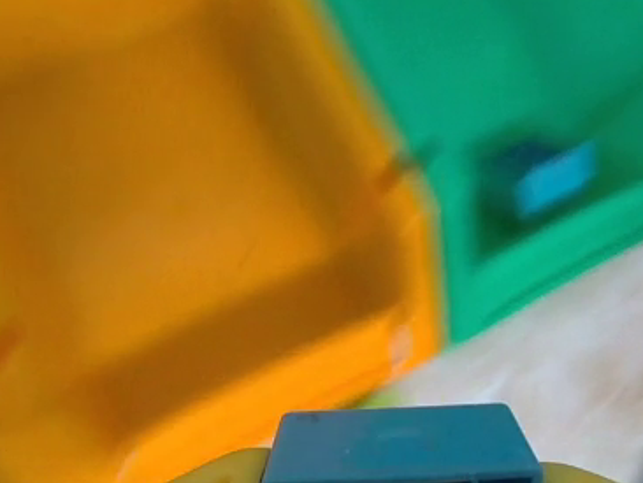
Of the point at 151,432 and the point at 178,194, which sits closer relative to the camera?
the point at 151,432

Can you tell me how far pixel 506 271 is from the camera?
234 millimetres

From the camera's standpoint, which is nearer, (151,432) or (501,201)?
(151,432)

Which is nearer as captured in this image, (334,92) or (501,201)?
(334,92)

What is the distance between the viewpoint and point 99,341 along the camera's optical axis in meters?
0.25

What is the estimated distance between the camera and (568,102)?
29.4 centimetres

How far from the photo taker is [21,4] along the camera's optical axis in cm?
24.3

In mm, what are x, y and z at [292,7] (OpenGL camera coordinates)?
(-8, 71, -211)

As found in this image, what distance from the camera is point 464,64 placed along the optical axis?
0.982 feet

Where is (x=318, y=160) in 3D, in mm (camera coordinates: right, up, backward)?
(0, 29, -250)

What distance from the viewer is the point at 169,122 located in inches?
10.86

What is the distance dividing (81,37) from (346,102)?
12.4 centimetres

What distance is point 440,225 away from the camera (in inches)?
8.00

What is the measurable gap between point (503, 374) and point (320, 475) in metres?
0.21

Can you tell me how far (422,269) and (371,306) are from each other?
0.06 metres

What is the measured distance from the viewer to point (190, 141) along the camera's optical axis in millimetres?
275

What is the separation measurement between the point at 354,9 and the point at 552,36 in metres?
0.12

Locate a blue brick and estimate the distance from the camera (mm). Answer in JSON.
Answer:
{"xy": [397, 473], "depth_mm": 77}
